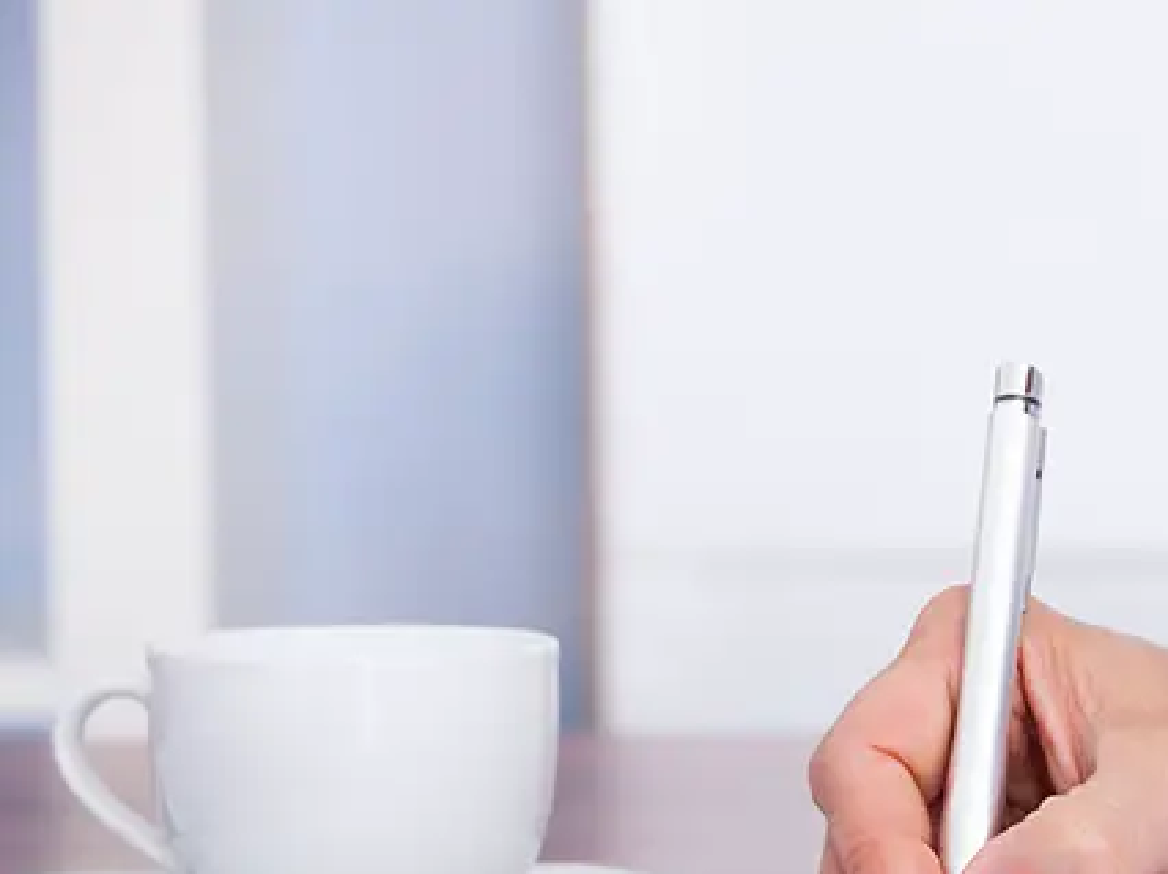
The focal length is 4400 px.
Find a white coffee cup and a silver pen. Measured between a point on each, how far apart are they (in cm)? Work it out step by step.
White coffee cup: pixel (338, 773), depth ≈ 97.8 cm
Silver pen: pixel (991, 634), depth ≈ 96.8 cm
Difference in the image plane ≈ 14.9 cm
Depth difference = 97.8 - 96.8 = 1.0 cm
Distance = √(difference in the image plane² + depth difference²) = √(14.9² + 1.0²) = 14.9 cm
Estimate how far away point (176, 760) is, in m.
0.983
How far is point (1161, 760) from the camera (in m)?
0.975
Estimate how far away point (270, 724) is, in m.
0.972
